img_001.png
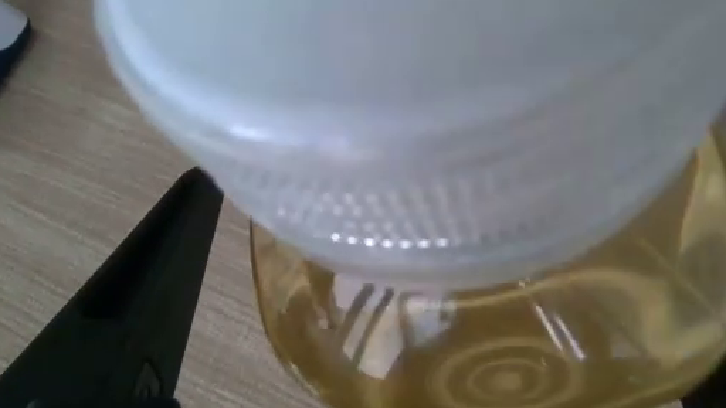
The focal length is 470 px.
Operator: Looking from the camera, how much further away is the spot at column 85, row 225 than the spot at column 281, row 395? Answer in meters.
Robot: 0.043 m
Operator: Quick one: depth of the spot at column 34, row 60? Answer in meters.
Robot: 0.281 m
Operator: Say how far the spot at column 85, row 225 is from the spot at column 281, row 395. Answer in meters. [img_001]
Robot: 0.135 m
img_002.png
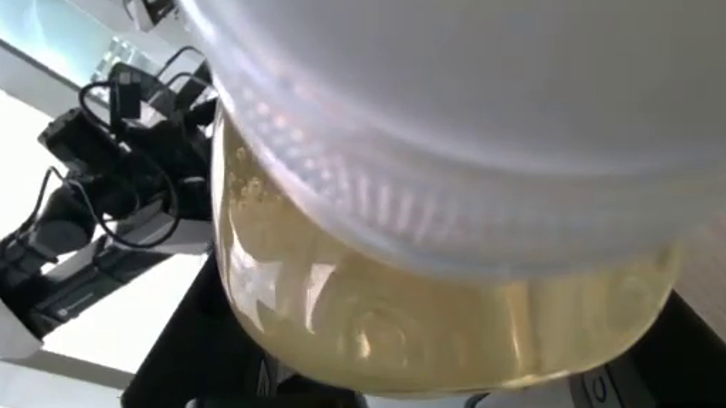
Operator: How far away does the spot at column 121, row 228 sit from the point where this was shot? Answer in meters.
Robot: 0.555 m
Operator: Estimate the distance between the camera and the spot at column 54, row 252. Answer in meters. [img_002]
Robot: 0.571 m
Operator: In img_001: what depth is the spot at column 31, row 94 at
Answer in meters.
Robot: 0.273 m
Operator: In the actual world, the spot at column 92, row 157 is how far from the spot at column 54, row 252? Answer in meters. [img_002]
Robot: 0.147 m
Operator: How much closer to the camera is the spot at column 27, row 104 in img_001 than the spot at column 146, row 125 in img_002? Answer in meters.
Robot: 0.263 m
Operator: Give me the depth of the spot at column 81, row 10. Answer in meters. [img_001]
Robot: 0.290 m
